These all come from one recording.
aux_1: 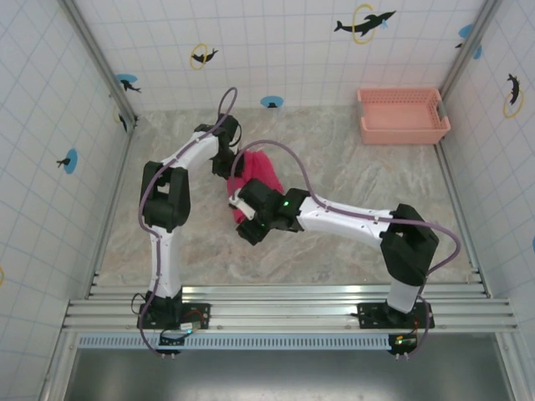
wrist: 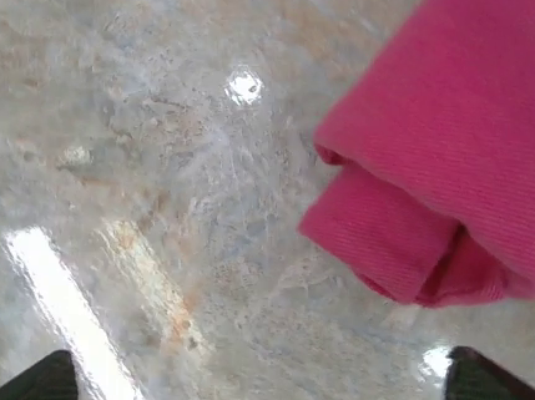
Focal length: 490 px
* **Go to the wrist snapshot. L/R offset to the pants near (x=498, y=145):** 2.4 inches to the right
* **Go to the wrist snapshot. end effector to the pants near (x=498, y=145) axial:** 1.9 inches
